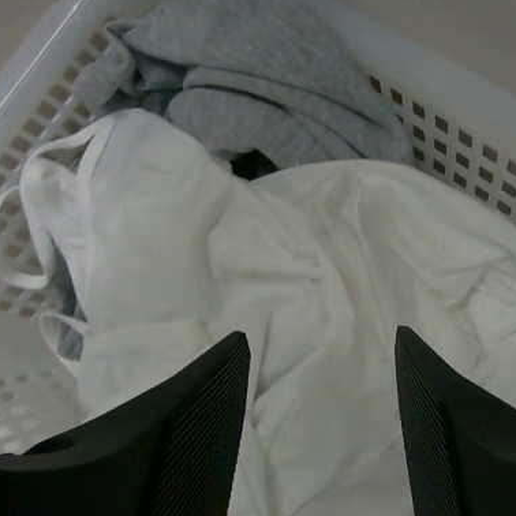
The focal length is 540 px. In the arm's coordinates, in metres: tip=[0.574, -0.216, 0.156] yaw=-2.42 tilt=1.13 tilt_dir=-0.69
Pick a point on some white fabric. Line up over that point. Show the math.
White fabric: at (313, 260)
Going straight down, the gripper lands at: (391, 361)
Gap right in the picture ≈ -0.025 m
Gap up in the picture ≈ 0.039 m
Picture right, in the arm's axes = (cos(yaw), sin(yaw)) = (cos(-2.42), sin(-2.42)) = (-0.751, -0.661)
Picture up, in the arm's axes = (-sin(yaw), cos(yaw)) = (0.661, -0.751)
Move = gap right × picture right + gap up × picture up = -0.025 × (-0.751, -0.661) + 0.039 × (0.661, -0.751) = (0.045, -0.013) m
Target = tip + move = (0.574, -0.216) + (0.045, -0.013) = (0.619, -0.229) m
Distance to move = √(0.045² + (-0.013)²) = 0.047 m
Already lined up (within 0.02 m)? 0.047 ≥ 0.02, so no
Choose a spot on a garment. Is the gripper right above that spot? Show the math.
Garment: at (231, 59)
Going straight down, the gripper lands at: (391, 361)
Gap right in the picture ≈ -0.047 m
Gap up in the picture ≈ 0.116 m
Picture right, in the arm's axes = (cos(yaw), sin(yaw)) = (cos(-2.42), sin(-2.42)) = (-0.751, -0.661)
Picture up, in the arm's axes = (-sin(yaw), cos(yaw)) = (0.661, -0.751)
Move = gap right × picture right + gap up × picture up = -0.047 × (-0.751, -0.661) + 0.116 × (0.661, -0.751) = (0.112, -0.056) m
Target = tip + move = (0.574, -0.216) + (0.112, -0.056) = (0.686, -0.272) m
Distance to move = √(0.112² + (-0.056)²) = 0.125 m
Lined up (within 0.02 m)? 0.125 ≥ 0.02, so no
